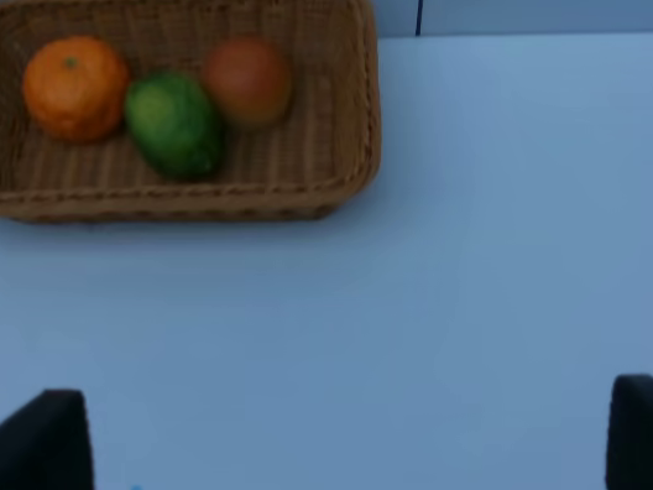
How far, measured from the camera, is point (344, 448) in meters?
0.439

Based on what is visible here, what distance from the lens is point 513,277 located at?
49.8 centimetres

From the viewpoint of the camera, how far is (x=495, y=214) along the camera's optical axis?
0.528 m

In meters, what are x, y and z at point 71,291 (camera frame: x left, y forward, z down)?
(0.173, 0.506, 0.031)

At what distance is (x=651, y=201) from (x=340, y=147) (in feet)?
0.726

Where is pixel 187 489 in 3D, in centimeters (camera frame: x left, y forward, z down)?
(7.9, 43.1, 13.9)

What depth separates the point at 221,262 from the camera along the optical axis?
0.515m

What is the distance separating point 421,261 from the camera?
0.509m

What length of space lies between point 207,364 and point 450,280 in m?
0.169

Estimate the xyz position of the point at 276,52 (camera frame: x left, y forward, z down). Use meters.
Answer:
(0.037, 0.547, -0.142)

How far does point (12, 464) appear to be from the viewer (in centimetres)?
10.0

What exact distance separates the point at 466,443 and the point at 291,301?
143 millimetres

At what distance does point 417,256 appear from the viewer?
51.1 centimetres

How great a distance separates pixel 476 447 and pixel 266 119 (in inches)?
10.79

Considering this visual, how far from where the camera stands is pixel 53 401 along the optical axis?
0.374ft

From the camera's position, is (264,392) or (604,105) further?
(604,105)

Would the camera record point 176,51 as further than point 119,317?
Yes

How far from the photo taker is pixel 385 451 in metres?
0.438

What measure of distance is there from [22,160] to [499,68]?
37.8cm

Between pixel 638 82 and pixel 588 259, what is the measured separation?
178mm

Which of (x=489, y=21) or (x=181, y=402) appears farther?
(x=489, y=21)
